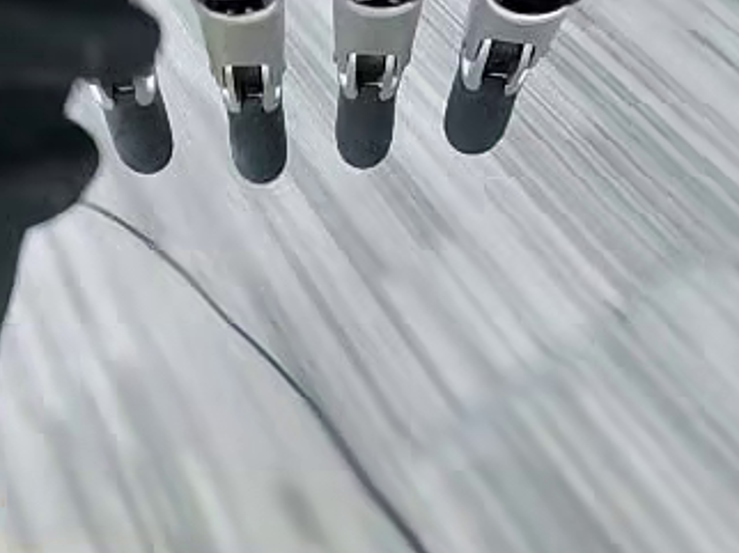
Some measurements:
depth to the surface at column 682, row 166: 764 mm
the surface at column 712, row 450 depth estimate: 654 mm
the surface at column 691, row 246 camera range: 729 mm
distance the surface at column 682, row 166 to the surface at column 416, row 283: 267 mm
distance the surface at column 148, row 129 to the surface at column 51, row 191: 119 mm
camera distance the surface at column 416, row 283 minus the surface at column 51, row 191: 697 mm
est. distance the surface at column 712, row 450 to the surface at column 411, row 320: 270 mm
